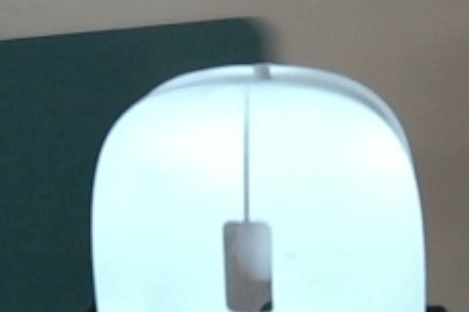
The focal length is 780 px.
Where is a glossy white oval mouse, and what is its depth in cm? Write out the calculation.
Pixel: (258, 254)
Opposite edges: (97, 305), (423, 305)
Size in the image = 423 - 97 = 326 px
Real size ≈ 5.4 cm
Distance from the camera = focal length · real size / size in the image = 780 · 5.4 / 326 = 12.9 cm
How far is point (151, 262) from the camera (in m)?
0.127
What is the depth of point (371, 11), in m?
0.317
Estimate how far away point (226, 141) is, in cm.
12.3
